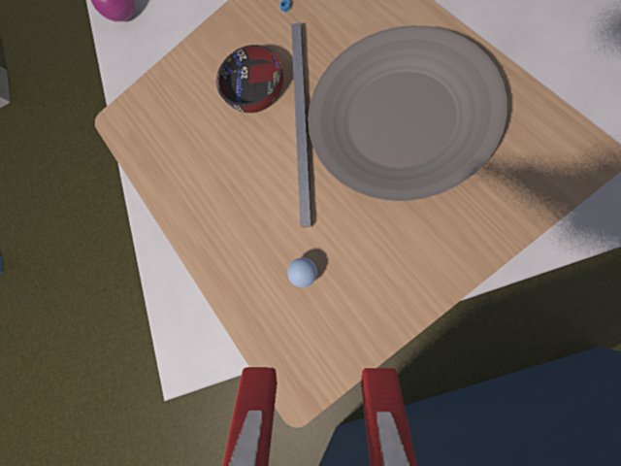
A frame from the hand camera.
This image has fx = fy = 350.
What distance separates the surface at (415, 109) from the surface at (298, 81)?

14cm

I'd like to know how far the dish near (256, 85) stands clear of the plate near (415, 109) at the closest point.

5cm

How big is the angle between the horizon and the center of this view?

73°

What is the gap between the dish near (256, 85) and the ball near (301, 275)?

19cm

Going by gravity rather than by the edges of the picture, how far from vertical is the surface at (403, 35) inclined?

63°

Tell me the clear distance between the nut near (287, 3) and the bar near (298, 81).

3cm

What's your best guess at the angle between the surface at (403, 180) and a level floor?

25°

